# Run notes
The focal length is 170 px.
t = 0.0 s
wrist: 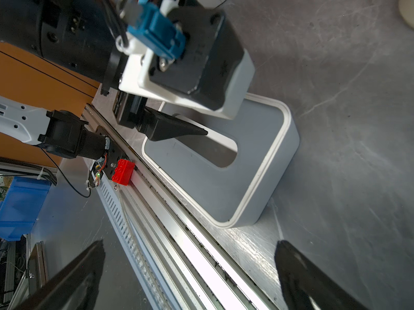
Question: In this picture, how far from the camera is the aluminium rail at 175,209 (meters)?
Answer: 0.279

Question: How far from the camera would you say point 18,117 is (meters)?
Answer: 0.282

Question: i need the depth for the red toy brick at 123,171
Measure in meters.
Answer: 0.349

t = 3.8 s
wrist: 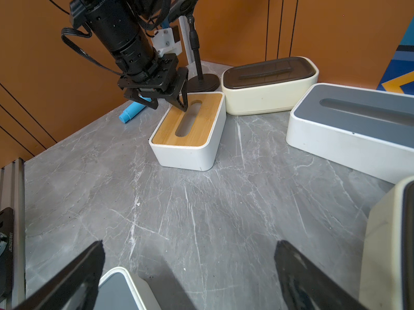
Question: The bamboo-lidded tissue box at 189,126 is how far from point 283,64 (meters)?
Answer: 0.267

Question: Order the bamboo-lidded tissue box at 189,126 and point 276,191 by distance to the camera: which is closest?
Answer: point 276,191

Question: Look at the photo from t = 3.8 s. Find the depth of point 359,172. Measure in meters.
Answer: 0.302

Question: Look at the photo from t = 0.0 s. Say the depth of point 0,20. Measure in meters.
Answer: 0.091

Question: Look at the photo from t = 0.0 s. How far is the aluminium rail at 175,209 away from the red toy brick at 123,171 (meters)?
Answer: 0.151

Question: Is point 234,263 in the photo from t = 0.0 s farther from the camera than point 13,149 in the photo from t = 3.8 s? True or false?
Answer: false

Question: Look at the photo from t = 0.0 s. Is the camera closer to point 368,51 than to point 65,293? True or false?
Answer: false

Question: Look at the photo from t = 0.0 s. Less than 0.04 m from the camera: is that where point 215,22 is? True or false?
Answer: false

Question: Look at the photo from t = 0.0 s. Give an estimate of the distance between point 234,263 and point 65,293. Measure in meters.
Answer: 0.189

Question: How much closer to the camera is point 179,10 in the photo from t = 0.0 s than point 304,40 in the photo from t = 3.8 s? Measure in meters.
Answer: 0.406

